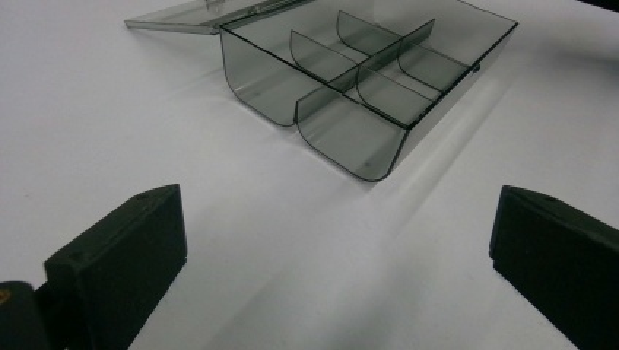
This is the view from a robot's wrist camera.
[request] Where along the depth axis is the box at column 365, row 80, counting from the camera in mm? A rough figure will do.
[reply] Roughly 224 millimeters.
[request] I'd like the distance from the camera to the point at column 243, row 63. Give it in mm. A rough figure will do.
[reply] 183 millimeters.
[request] How far are the box at column 365, row 80 and the point at column 243, row 63 from each other in mm? A rough figure will do.
[reply] approx 88 millimeters
[request] What's the distance to the point at column 479, row 85 from the camera position in mm? A rough figure will do.
[reply] It's roughly 260 millimeters from the lens.
[request] Looking at this photo, what's the depth of the point at column 359, row 45 in mm? A rough figure will do.
[reply] Looks like 272 millimeters.
[request] How far do you reckon the point at column 294, row 327 is from the point at column 281, row 266 in mm? A rough figure will do.
[reply] I get 26 millimeters.
[request] Depth reading at the point at column 450, row 277 in mm? A rough figure will do.
[reply] Close to 145 millimeters.
[request] What distance separates the point at column 41, row 260 from the camera in mm? A rough figure will do.
[reply] Its depth is about 130 millimeters.
